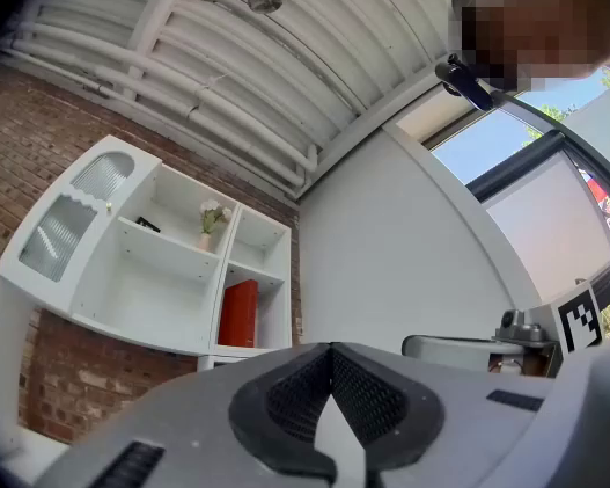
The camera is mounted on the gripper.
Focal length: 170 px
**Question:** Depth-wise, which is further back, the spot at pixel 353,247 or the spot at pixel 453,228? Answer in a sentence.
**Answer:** The spot at pixel 353,247 lies farther out.

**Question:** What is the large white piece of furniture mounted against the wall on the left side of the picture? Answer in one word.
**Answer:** Cabinet

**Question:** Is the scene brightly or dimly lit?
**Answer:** Brightly lit, with daylight

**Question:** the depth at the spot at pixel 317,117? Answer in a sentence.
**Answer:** It's 1.421 meters away.

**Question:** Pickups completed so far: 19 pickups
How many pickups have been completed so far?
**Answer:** 19 pickups have been completed so far.

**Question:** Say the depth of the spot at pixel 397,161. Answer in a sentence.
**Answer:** It's about 1.012 meters away.

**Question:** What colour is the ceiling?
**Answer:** The ceiling is white.

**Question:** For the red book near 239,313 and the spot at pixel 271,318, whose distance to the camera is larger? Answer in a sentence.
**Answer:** The more distant is the spot at pixel 271,318.

